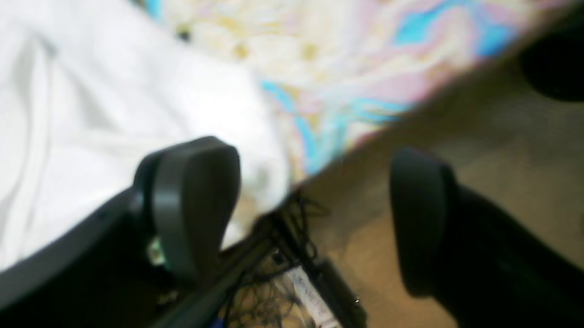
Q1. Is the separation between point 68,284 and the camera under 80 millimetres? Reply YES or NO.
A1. YES

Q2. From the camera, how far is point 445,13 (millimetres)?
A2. The camera is 143 millimetres from point 445,13.

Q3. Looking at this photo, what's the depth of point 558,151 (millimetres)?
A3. Around 745 millimetres.

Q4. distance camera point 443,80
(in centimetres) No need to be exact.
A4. It's roughly 15 centimetres from the lens.

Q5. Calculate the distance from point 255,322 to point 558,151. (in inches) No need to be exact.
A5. ~34 inches

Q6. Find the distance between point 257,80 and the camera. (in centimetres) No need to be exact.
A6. Depth: 17 centimetres.

